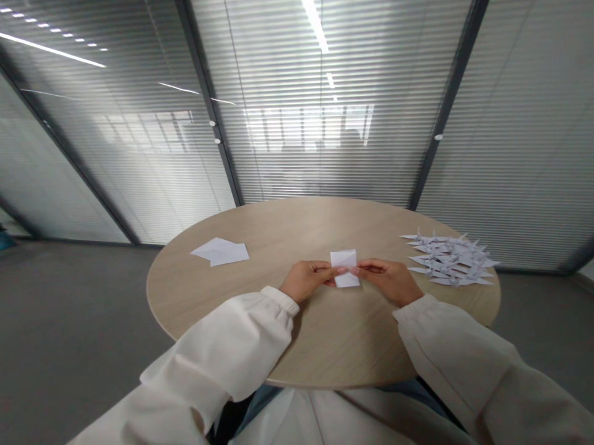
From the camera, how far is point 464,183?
0.998 m

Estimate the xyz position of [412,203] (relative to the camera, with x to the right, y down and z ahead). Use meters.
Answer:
(0.687, -0.154, 1.124)

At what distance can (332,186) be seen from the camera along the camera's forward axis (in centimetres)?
193.8

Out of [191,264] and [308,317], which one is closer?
[308,317]

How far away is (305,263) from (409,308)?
0.172 meters

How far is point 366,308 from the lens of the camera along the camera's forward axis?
325 mm

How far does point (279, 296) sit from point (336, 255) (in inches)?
4.78

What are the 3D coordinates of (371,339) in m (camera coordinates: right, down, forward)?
(0.109, 0.225, 0.278)

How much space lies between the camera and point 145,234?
1979mm

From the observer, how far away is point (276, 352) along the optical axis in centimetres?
24.5

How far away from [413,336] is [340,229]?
16.30 inches

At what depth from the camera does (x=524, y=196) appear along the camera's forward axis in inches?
38.96

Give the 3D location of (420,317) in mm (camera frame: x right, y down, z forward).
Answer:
(163, 167, 248)

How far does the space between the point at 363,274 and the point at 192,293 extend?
0.321 metres

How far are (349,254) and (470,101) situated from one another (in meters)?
1.123

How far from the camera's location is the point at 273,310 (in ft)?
0.872

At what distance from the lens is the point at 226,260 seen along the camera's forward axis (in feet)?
1.616

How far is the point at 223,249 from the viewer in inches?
21.17

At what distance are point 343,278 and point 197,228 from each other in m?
0.541

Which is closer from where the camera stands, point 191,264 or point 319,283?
point 319,283
